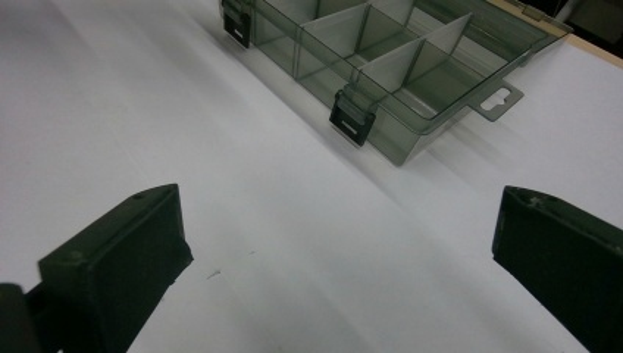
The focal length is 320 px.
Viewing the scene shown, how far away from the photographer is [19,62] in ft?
0.66

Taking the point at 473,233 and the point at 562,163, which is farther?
the point at 562,163

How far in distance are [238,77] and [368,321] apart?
0.17m

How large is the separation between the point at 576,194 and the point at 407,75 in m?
0.13

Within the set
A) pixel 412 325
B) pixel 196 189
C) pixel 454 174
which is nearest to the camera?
pixel 412 325

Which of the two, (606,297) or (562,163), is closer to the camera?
(606,297)

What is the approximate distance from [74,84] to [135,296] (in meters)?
0.19

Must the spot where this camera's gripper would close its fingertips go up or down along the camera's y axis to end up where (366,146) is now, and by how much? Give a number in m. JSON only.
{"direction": "up", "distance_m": 0.025}

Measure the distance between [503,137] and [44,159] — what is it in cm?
27.9

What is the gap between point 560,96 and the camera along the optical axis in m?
0.26

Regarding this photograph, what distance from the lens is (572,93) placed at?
10.38 inches

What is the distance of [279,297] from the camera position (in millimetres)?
141

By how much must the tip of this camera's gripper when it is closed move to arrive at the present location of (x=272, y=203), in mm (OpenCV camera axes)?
(-29, 8, 55)

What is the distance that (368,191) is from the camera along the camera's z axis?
18.0 cm

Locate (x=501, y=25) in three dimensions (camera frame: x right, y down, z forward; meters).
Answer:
(0.136, -0.107, 0.226)

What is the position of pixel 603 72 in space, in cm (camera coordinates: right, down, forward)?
(26.4, -9.3, 28.7)

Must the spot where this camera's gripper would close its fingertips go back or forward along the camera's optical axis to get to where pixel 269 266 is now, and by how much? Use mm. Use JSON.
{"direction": "forward", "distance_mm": 36}

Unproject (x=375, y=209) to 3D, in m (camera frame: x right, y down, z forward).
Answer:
(0.035, 0.018, 0.173)

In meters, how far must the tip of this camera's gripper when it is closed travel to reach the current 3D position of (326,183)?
0.07

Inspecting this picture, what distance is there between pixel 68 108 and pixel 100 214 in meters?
0.08

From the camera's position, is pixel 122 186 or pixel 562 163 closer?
pixel 122 186

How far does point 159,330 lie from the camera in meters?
0.13

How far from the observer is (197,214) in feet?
0.52

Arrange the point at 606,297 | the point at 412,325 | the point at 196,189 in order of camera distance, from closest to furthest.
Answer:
the point at 606,297
the point at 412,325
the point at 196,189

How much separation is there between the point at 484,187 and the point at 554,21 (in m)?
0.24

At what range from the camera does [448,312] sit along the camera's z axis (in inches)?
5.78

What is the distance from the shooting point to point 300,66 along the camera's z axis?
0.690 ft
